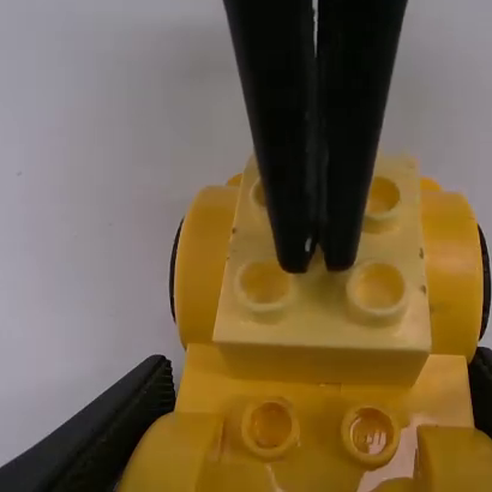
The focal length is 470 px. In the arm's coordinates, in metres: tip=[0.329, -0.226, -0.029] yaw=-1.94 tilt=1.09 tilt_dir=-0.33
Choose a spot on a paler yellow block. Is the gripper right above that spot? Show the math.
Paler yellow block: at (323, 318)
Where the gripper would land: (317, 378)
Offset right in the image ~ 0.004 m
Offset up in the image ~ -0.001 m
Image right, in the arm's axes = (cos(yaw), sin(yaw)) = (cos(-1.94), sin(-1.94)) = (-0.361, -0.933)
Image up, in the arm's axes = (-sin(yaw), cos(yaw)) = (0.933, -0.361)
Move = offset right * image right + offset up * image up = 0.004 * (-0.361, -0.933) + (-0.001) * (0.933, -0.361) = (-0.002, -0.003) m
New position = tip + move = (0.329, -0.226) + (-0.002, -0.003) = (0.327, -0.229) m
Distance to move = sqrt((-0.002)**2 + (-0.003)**2) = 0.004 m
Lined up (within 0.02 m)? 0.004 < 0.02, so yes
